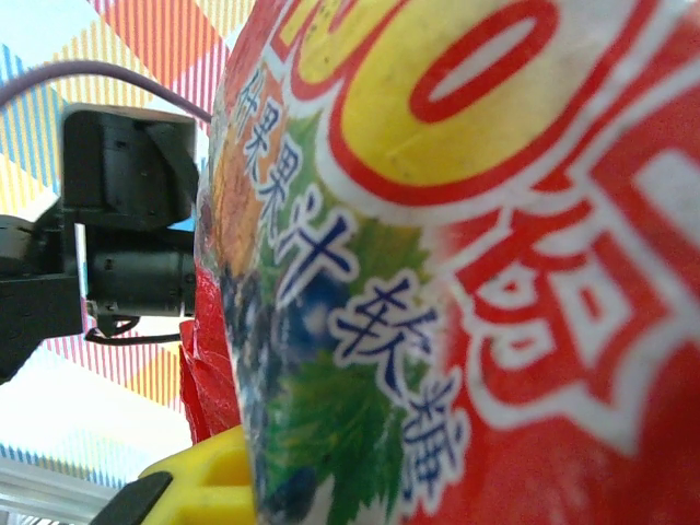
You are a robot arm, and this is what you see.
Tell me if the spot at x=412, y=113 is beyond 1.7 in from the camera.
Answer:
Yes.
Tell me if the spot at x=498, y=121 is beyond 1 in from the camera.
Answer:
Yes.
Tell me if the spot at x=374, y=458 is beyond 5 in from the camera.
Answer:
No.
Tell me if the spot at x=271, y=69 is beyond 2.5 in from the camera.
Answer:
Yes.
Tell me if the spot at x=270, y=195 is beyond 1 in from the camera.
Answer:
Yes.
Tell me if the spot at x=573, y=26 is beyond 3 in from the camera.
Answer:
No.
